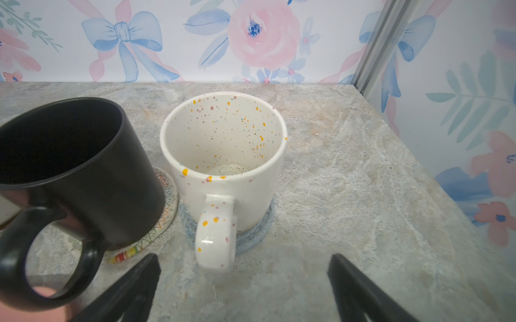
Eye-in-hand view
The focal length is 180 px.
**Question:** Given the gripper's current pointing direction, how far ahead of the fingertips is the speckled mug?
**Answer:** 112 millimetres.

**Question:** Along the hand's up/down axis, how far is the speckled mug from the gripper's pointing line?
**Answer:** 26 millimetres up.

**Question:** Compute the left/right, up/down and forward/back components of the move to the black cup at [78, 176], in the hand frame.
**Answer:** 99 millimetres left, then 34 millimetres up, then 27 millimetres forward.

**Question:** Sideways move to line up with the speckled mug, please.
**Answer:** 25 millimetres left.

